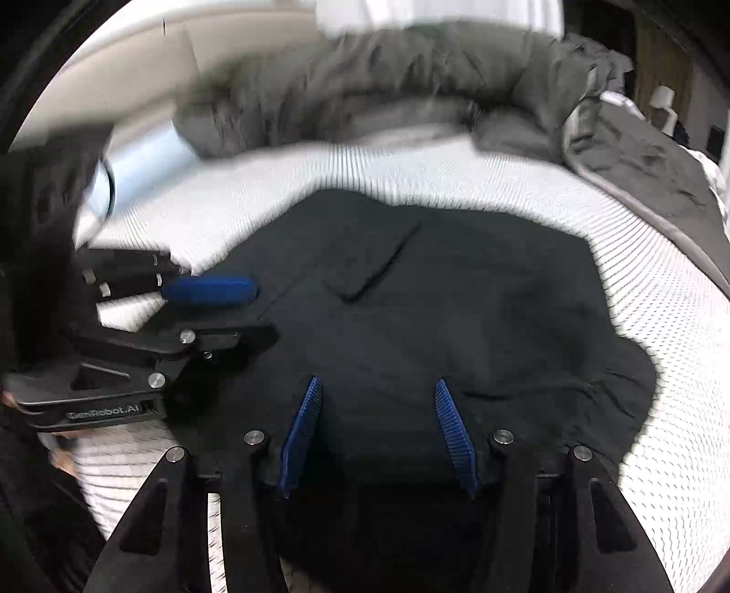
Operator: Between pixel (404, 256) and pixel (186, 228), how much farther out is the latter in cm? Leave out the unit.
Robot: 16.7
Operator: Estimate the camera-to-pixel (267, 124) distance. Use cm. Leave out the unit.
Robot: 46.5
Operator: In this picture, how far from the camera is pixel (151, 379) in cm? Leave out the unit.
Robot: 8.5
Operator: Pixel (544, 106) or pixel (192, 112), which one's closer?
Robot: pixel (544, 106)
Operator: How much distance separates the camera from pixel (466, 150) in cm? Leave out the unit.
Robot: 46.5
